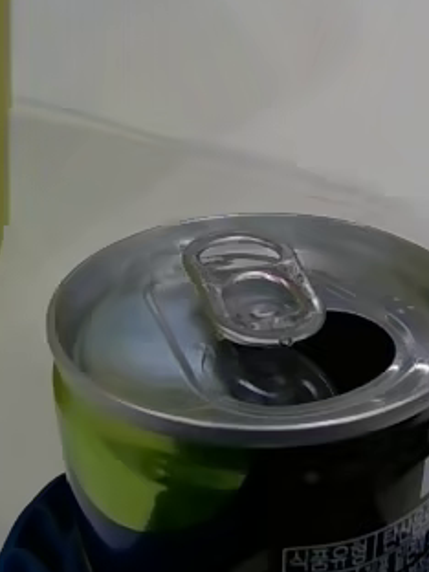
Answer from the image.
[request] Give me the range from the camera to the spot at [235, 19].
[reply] about 36.2 centimeters
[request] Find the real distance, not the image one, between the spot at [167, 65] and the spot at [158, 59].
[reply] about 0.5 centimeters
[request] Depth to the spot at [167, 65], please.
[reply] about 33.1 centimeters
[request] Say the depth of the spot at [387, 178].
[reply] about 30.0 centimeters
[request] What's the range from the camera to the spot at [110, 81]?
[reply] about 31.8 centimeters
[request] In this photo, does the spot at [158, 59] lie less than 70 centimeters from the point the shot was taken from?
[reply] yes
